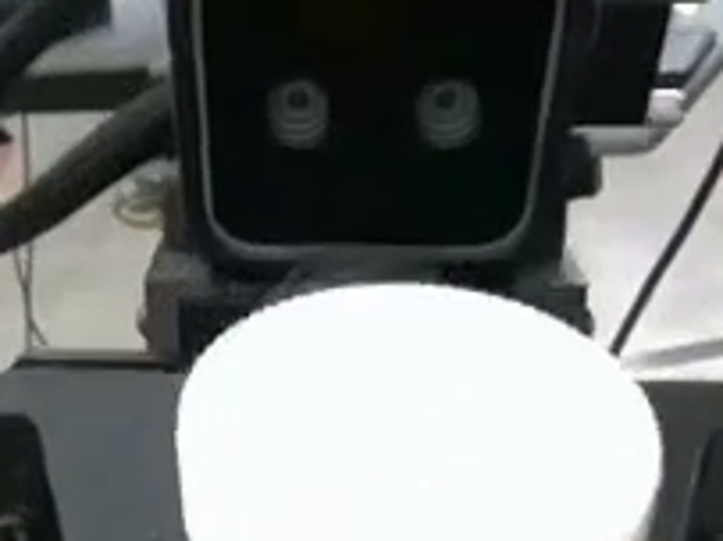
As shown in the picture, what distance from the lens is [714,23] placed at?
1143 mm

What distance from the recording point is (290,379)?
0.220 ft

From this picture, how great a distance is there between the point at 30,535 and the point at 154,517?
0.018 m

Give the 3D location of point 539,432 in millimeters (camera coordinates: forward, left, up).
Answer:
(64, -10, -9)

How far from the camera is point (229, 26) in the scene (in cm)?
13.7

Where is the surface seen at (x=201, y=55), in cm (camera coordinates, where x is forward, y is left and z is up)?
(13.8, 1.9, 2.5)

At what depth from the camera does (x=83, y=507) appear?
4.79 inches

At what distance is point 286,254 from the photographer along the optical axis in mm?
155

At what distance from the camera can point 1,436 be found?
12.7cm

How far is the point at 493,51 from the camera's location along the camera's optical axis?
0.465 feet

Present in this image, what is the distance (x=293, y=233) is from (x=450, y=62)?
3.0cm

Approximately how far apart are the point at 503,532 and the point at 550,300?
0.334ft

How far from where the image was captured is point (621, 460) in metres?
0.062

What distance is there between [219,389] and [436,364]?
0.013m

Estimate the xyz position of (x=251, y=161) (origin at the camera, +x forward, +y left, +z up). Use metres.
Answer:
(0.148, 0.014, 0.013)

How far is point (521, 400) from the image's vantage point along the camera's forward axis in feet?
0.216
